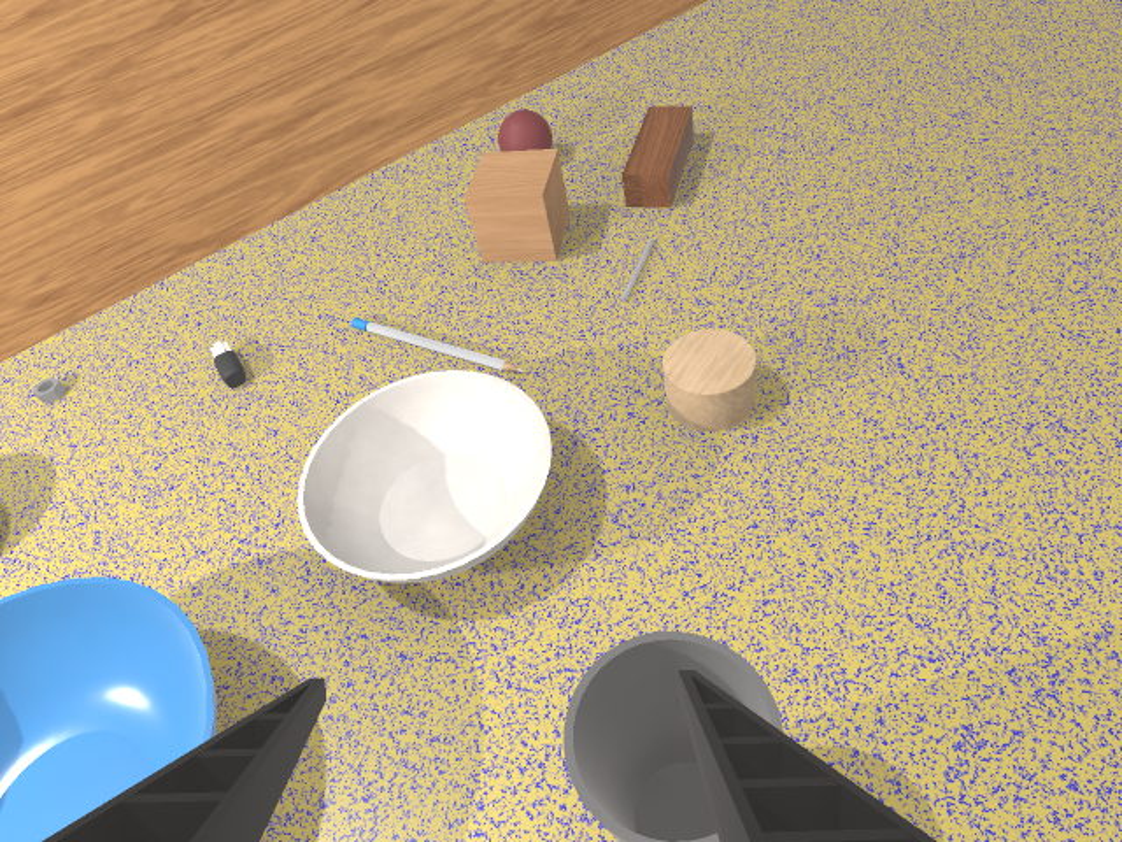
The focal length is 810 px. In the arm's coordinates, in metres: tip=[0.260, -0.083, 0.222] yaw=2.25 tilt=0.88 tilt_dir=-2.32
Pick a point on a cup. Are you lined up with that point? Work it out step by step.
Cup: pixel (649, 735)
Going straight down, the gripper lands: below the image
Gap right in the image: about 0.017 m
Gap up in the image: about 0.051 m
Image right, in the arm's axes = (cos(yaw), sin(yaw)) = (cos(2.25), sin(2.25)) = (-0.628, 0.778)
Image up, in the arm's axes = (-sin(yaw), cos(yaw)) = (-0.778, -0.628)
Move = gap right * image right + gap up * image up = 0.017 * (-0.628, 0.778) + 0.051 * (-0.778, -0.628) = (-0.050, -0.019) m
New position = tip + move = (0.260, -0.083) + (-0.050, -0.019) = (0.210, -0.102) m
Length of the move = sqrt((-0.050)^2 + (-0.019)^2) = 0.053 m
Lined up (within 0.02 m)? 0.053 >= 0.02, so no
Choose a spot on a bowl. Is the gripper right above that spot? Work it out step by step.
Bowl: pixel (425, 476)
Going straight down, the gripper lands: below the image
Gap right in the image: about -0.095 m
Gap up in the image: about 0.213 m
Image right, in the arm's axes = (cos(yaw), sin(yaw)) = (cos(2.25), sin(2.25)) = (-0.628, 0.778)
Image up, in the arm's axes = (-sin(yaw), cos(yaw)) = (-0.778, -0.628)
Move = gap right * image right + gap up * image up = -0.095 * (-0.628, 0.778) + 0.213 * (-0.778, -0.628) = (-0.106, -0.208) m
New position = tip + move = (0.260, -0.083) + (-0.106, -0.208) = (0.154, -0.291) m
Length of the move = sqrt((-0.106)^2 + (-0.208)^2) = 0.233 m
Lined up (within 0.02 m)? 0.233 >= 0.02, so no
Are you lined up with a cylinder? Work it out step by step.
Cylinder: pixel (710, 379)
Going straight down, the gripper lands: below the image
Gap right in the image: about 0.066 m
Gap up in the image: about 0.233 m
Image right, in the arm's axes = (cos(yaw), sin(yaw)) = (cos(2.25), sin(2.25)) = (-0.628, 0.778)
Image up, in the arm's axes = (-sin(yaw), cos(yaw)) = (-0.778, -0.628)
Move = gap right * image right + gap up * image up = 0.066 * (-0.628, 0.778) + 0.233 * (-0.778, -0.628) = (-0.223, -0.095) m
New position = tip + move = (0.260, -0.083) + (-0.223, -0.095) = (0.037, -0.178) m
Length of the move = sqrt((-0.223)^2 + (-0.095)^2) = 0.242 m
Lined up (within 0.02 m)? 0.242 >= 0.02, so no
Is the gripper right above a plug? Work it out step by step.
Plug: pixel (228, 365)
Going straight down, the gripper lands: below the image
Gap right in the image: about -0.234 m
Gap up in the image: about 0.316 m
Image right, in the arm's axes = (cos(yaw), sin(yaw)) = (cos(2.25), sin(2.25)) = (-0.628, 0.778)
Image up, in the arm's axes = (-sin(yaw), cos(yaw)) = (-0.778, -0.628)
Move = gap right * image right + gap up * image up = -0.234 * (-0.628, 0.778) + 0.316 * (-0.778, -0.628) = (-0.099, -0.381) m
New position = tip + move = (0.260, -0.083) + (-0.099, -0.381) = (0.161, -0.464) m
Length of the move = sqrt((-0.099)^2 + (-0.381)^2) = 0.394 m
Lined up (within 0.02 m)? 0.394 >= 0.02, so no
